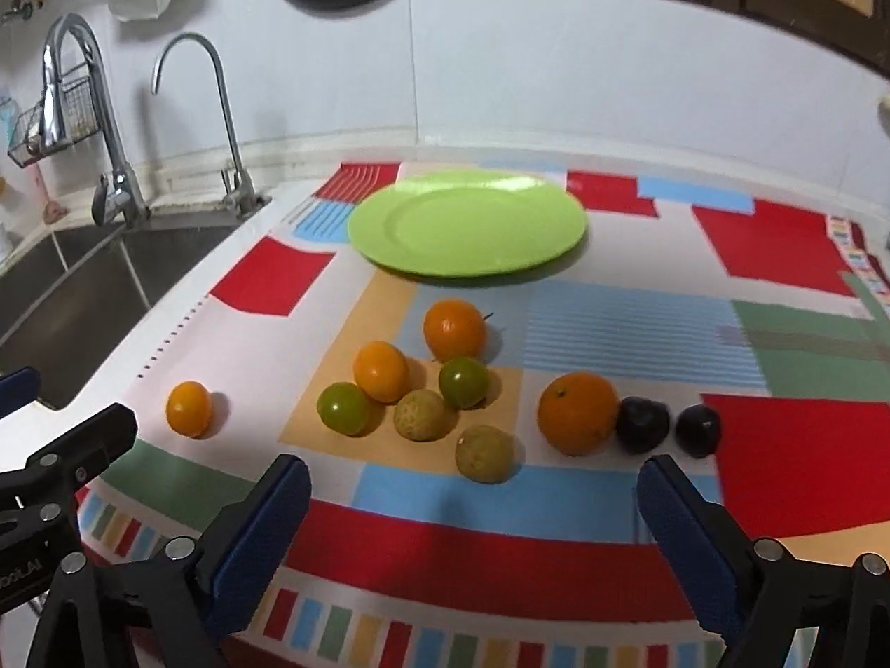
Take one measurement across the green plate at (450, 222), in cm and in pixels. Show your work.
Real span ≈ 21.6 cm
Opposite edges: (347, 230), (586, 216)
Span in the image = √((586 - 347)² + (230 - 216)²) = 239 px
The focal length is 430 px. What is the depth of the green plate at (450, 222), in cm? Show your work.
Distance from the camera = focal length · real span / span in the image = 430 · 21.6 / 239 = 38.9 cm
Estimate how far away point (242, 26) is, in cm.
41.4
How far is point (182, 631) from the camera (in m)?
0.041
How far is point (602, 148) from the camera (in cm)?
46.3
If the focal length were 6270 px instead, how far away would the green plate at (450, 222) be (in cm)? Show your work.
Distance from the camera = focal length · real span / span in the image = 6270 · 21.6 / 239 = 566.7 cm
